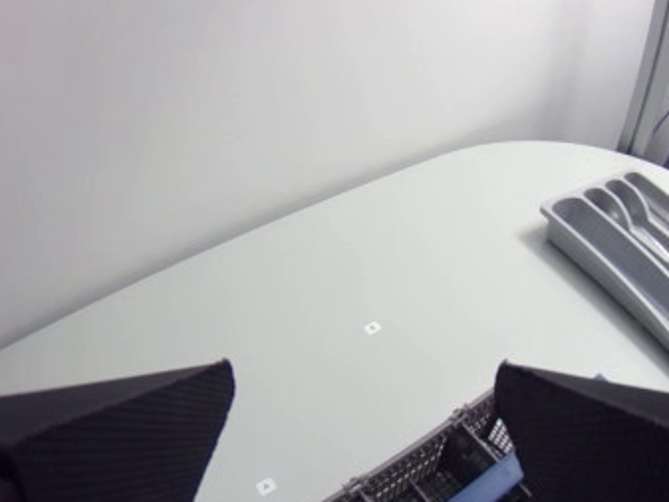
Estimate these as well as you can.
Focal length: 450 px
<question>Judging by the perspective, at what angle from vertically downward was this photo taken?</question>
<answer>approx. 48°</answer>
